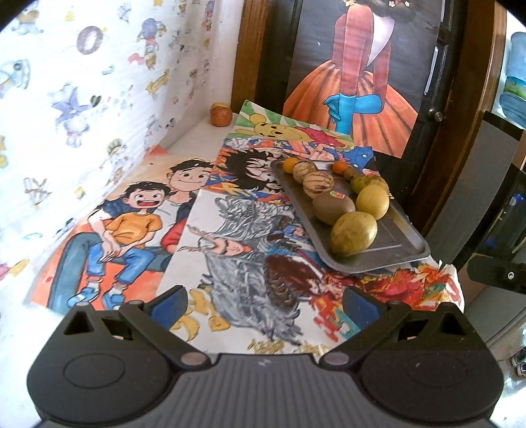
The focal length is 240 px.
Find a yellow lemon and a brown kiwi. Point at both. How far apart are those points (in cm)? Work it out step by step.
Yellow lemon: at (372, 202), depth: about 35.3 cm
Brown kiwi: at (332, 208), depth: about 32.4 cm
Difference across the image: about 7.6 cm
Depth difference = 35.3 - 32.4 = 2.9 cm
Distance = sqrt(difference across the image^2 + depth difference^2) = sqrt(7.6^2 + 2.9^2) = 8.1 cm
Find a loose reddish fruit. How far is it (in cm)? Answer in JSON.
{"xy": [221, 114], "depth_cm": 61.3}
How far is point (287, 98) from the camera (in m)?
0.88
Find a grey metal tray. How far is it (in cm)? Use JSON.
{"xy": [394, 243], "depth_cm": 33.8}
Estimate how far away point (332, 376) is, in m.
0.05
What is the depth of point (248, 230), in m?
0.31
